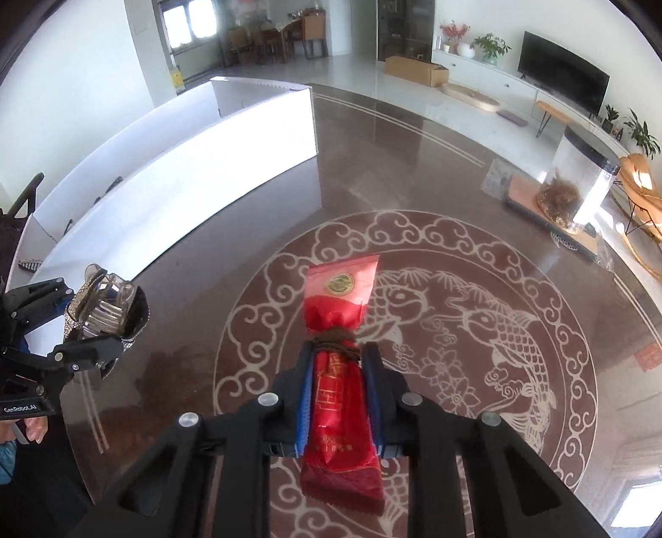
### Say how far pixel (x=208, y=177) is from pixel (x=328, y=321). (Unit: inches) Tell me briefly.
Straight line: 8.7 in.

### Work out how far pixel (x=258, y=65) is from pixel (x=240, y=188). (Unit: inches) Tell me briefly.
The distance is about 182.4 in.

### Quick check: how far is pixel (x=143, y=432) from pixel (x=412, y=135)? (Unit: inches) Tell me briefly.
My estimate is 19.7 in.

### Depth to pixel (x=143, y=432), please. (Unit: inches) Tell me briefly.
It's roughly 5.8 in from the lens.

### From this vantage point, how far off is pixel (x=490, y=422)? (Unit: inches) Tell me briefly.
About 2.3 in from the camera.

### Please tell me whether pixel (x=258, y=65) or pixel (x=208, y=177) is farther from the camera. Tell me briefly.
Looks like pixel (x=258, y=65).

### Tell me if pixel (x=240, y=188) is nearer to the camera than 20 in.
Yes.

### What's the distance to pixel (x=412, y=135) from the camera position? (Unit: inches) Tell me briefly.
The depth is 14.3 in.

